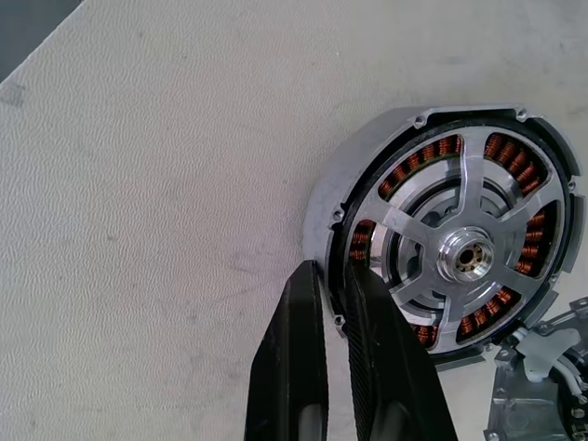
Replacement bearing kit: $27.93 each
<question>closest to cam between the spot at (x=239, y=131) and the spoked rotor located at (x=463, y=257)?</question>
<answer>The spoked rotor located at (x=463, y=257).</answer>
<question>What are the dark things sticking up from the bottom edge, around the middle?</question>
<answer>Black gripper fingers</answer>
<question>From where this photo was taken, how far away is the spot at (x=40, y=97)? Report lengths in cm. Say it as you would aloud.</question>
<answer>Eleven centimetres.</answer>
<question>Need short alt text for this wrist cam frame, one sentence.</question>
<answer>Black gripper fingers reach toward a round metal motor with copper windings on a pale textured surface.</answer>
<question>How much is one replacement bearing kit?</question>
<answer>$27.93</answer>
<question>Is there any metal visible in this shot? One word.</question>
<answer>Yes</answer>
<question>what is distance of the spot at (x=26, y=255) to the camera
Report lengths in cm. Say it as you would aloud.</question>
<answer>Eleven centimetres.</answer>
